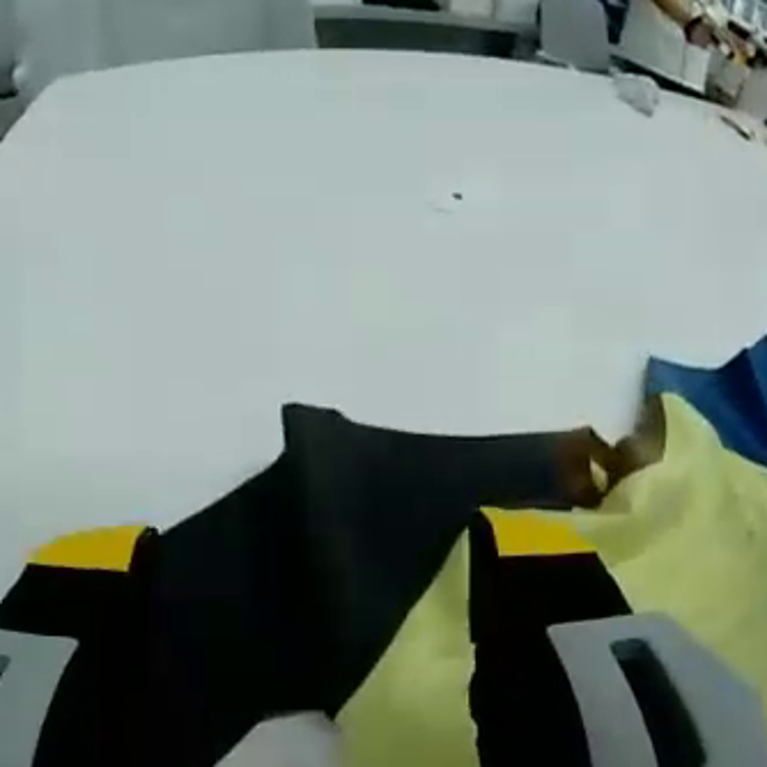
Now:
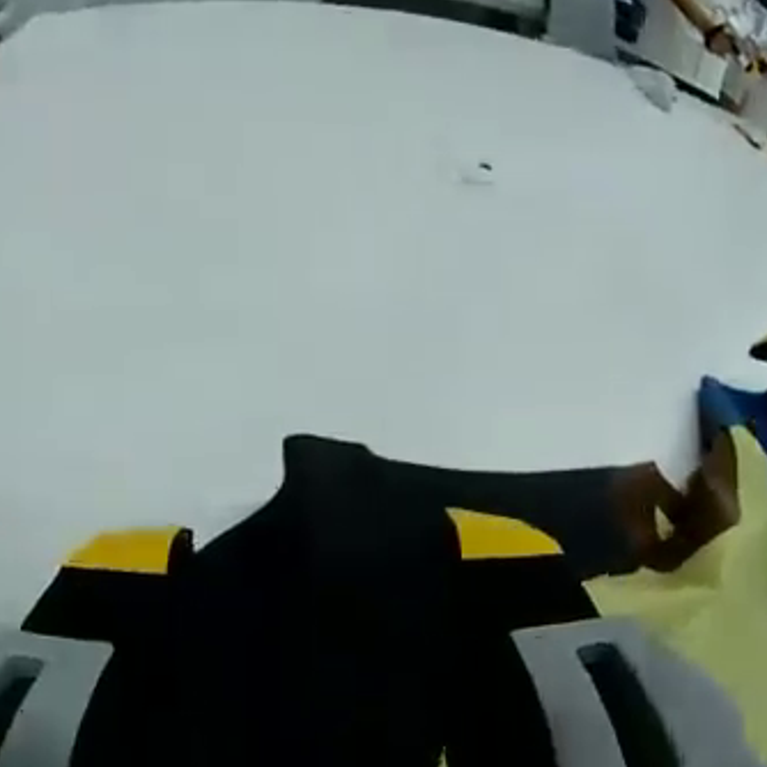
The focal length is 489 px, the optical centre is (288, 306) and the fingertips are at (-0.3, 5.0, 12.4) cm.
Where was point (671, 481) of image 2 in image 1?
[606, 439]
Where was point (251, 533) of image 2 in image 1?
[249, 497]
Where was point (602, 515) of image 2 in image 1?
[547, 469]
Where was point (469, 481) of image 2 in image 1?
[431, 443]
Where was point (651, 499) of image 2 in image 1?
[586, 454]
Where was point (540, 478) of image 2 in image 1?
[495, 441]
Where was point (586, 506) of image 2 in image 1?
[531, 457]
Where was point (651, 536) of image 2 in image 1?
[588, 484]
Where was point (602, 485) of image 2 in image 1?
[548, 446]
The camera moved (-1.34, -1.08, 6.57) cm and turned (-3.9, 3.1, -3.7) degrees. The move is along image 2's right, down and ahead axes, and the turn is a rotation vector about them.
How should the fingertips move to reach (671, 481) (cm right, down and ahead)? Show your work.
Match in image 1: (606, 439)
Lens distortion: too large to triangulate
Estimated depth ~ 16.2 cm
Right of the camera ~ 17.6 cm
Down from the camera ~ 8.1 cm
From the fingertips = (right, down, depth) - fingertips = (17.6, 8.1, 16.2) - (-0.3, 5.0, 12.4) = (17.9, 3.1, 3.8) cm
Between the fingers? no
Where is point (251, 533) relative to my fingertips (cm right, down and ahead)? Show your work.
Match in image 1: (249, 497)
Lens distortion: too large to triangulate
Estimated depth ~ 13.0 cm
Right of the camera ~ -1.1 cm
Down from the camera ~ 6.6 cm
From the fingertips = (right, down, depth) - fingertips = (-1.1, 6.6, 13.0) - (-0.3, 5.0, 12.4) = (-0.8, 1.6, 0.6) cm
Between the fingers? maybe
